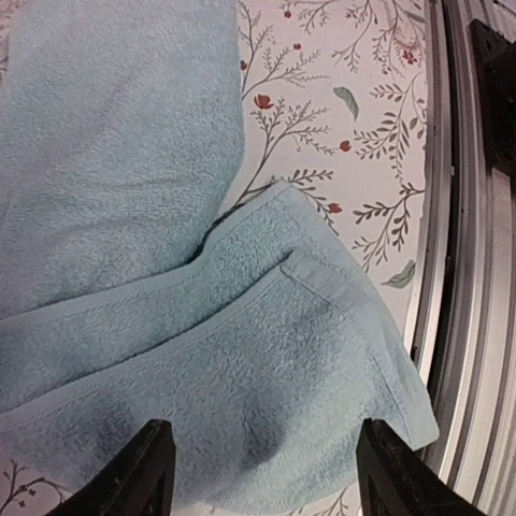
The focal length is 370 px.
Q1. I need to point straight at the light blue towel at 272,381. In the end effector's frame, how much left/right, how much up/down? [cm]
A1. The in-plane displacement from the gripper axis to the light blue towel at 272,381 amounts to 0.3 cm right and 2.8 cm down.

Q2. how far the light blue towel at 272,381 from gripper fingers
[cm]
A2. About 5.8 cm from the light blue towel at 272,381.

